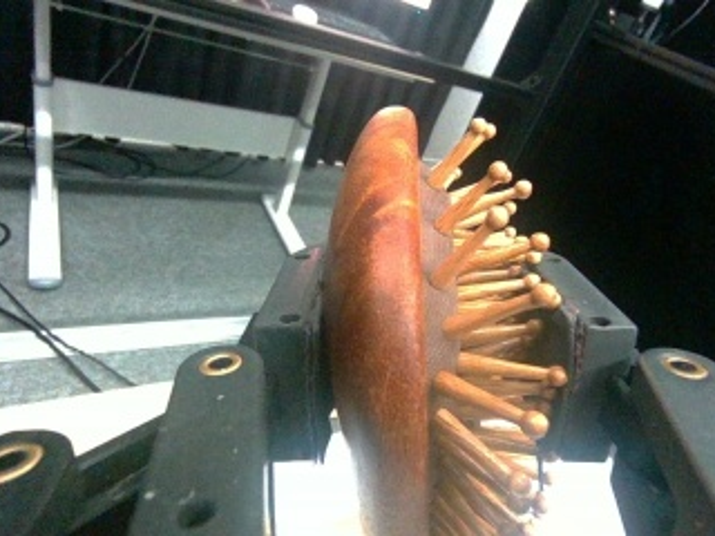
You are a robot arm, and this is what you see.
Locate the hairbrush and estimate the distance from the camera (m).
(385,336), 0.072 meters
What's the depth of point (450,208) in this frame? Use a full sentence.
From the lens, point (450,208) is about 0.105 meters away.
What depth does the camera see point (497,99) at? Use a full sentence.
From the lens, point (497,99) is about 1.284 meters away.
